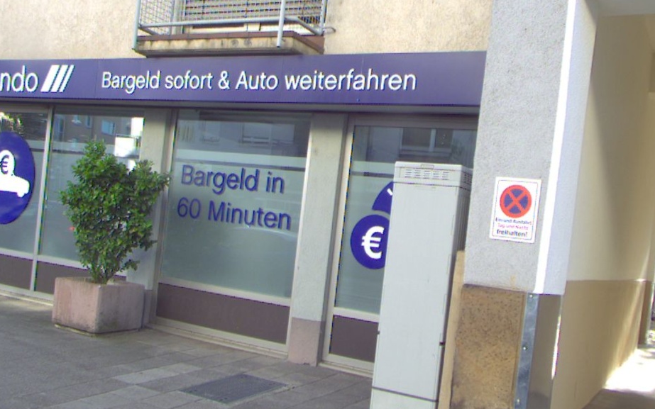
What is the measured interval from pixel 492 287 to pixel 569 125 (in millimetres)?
1123

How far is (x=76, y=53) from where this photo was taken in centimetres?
877

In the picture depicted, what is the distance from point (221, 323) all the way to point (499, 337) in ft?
12.2

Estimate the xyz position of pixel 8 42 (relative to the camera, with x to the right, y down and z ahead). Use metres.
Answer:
(-4.21, -2.05, 9.41)

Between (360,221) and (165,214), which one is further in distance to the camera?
(165,214)

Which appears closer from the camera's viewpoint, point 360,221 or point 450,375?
point 450,375

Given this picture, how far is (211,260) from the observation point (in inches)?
302

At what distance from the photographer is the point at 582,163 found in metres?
4.88

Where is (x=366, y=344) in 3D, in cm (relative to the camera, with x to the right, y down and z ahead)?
(37, 130, 663)

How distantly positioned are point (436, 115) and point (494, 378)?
2587mm

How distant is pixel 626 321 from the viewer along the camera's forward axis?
9.71 meters

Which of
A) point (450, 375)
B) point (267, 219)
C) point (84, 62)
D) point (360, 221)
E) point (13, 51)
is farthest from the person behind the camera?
point (13, 51)

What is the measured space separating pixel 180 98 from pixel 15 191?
132 inches

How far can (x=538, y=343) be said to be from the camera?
177 inches

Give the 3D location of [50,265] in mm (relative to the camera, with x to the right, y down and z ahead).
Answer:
(-3481, 745, 8801)

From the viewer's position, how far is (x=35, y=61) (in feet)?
28.3

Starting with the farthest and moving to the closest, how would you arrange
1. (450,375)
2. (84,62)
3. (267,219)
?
(84,62) > (267,219) > (450,375)

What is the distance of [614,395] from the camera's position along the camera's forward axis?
7.51 metres

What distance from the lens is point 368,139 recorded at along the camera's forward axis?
731 cm

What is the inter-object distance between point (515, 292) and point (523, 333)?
0.26 m

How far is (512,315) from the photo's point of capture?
14.8 feet

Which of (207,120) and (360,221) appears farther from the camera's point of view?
(207,120)

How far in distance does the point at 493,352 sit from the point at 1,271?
7123mm
